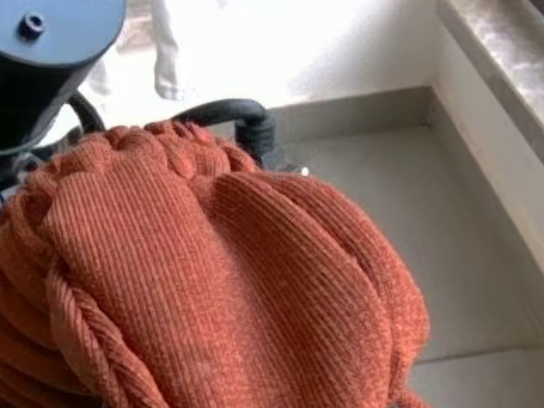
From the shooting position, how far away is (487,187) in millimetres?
1418

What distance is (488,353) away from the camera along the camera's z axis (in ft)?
4.005

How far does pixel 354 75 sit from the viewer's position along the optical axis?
155.4cm

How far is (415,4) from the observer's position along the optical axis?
58.54 inches

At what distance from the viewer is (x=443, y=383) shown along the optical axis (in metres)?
1.189

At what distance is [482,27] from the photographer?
53.21 inches

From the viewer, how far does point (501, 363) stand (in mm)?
1211

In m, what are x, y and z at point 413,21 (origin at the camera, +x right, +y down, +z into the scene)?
(0.216, -0.281, 1.504)

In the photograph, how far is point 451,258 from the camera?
1377mm

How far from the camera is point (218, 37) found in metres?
1.002
